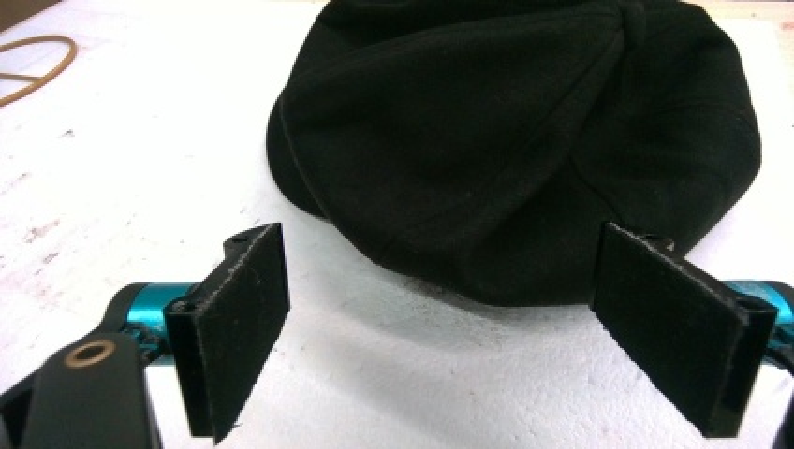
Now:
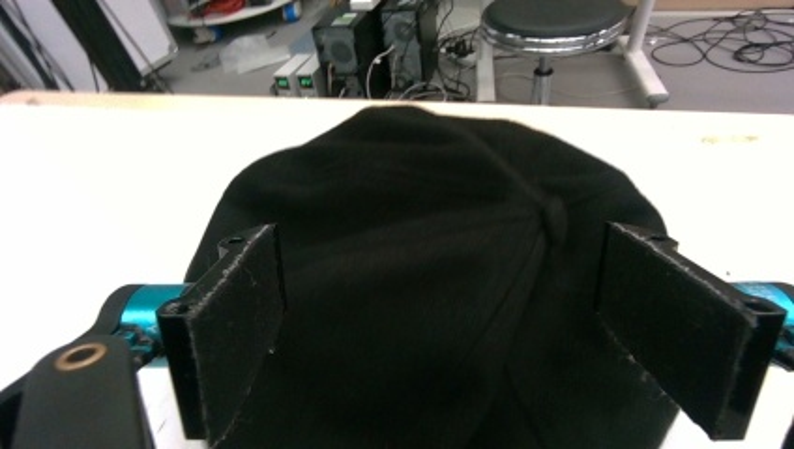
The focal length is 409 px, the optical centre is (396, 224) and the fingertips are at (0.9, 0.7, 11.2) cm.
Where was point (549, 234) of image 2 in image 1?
[628, 34]
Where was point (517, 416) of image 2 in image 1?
[582, 190]
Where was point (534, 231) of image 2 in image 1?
[615, 26]
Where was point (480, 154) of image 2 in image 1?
out of view
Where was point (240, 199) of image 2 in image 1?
[333, 19]
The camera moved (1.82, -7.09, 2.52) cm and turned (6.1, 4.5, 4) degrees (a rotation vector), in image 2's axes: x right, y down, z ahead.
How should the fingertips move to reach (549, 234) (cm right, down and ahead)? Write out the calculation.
In image 1: (628, 34)
Lens distortion: small
Corrected for the turn = (628, 34) rotated by (-6.1, -4.5, -4) degrees = (568, 77)
Shift in y = 77 - 234 = -157 px
Pixels from centre = 77 - 224 = -147 px
Depth = (focal length · move down - pixels from centre · move ahead) / shift = (409 · (-7.09) - (-147) · 2.52) / (-157) = (-2899.81 - (-370.44)) / (-157) = -2529.37 / (-157) = 16.1 cm
Right of the camera = (x - centre x) · depth / focal length = (549 - 396) · 16.1 / 409 = 6.0 cm
Down from the camera = (y - centre y) · depth / focal length = (234 - 224) · 16.1 / 409 = 0.4 cm
From the fingertips = (right, down, depth) - fingertips = (6.0, 0.4, 16.1) - (0.9, 0.7, 11.2) = (5.1, -0.3, 4.9) cm
Would closing now pinch that exact spot? no
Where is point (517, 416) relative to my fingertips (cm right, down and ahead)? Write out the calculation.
In image 1: (582, 190)
Lens distortion: small
Corrected for the turn = (582, 190) rotated by (-6.1, -4.5, -4) degrees = (543, 223)
Shift in y = 223 - 416 = -193 px
Pixels from centre = 223 - 224 = -1 px
Depth = (focal length · move down - pixels from centre · move ahead) / shift = (409 · (-7.09) - (-1) · 2.52) / (-193) = (-2899.81 - (-2.52)) / (-193) = -2897.29 / (-193) = 15.0 cm
Right of the camera = (x - centre x) · depth / focal length = (517 - 396) · 15.0 / 409 = 4.4 cm
Down from the camera = (y - centre y) · depth / focal length = (416 - 224) · 15.0 / 409 = 7.0 cm
From the fingertips = (right, down, depth) - fingertips = (4.4, 7.0, 15.0) - (0.9, 0.7, 11.2) = (3.5, 6.3, 3.8) cm
Would closing now pinch that exact spot? no
